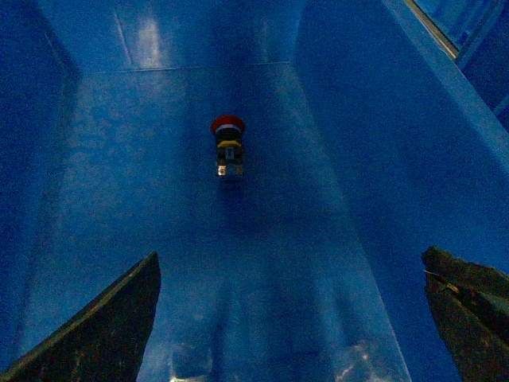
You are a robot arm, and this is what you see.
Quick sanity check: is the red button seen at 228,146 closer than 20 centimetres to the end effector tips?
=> no
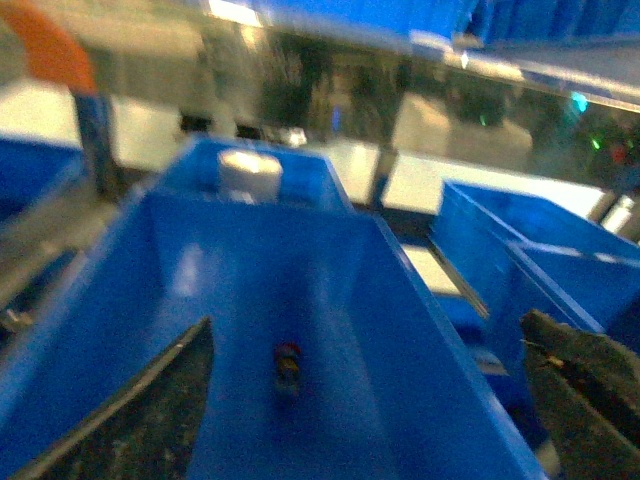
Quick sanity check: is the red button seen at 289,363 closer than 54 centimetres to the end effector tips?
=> yes
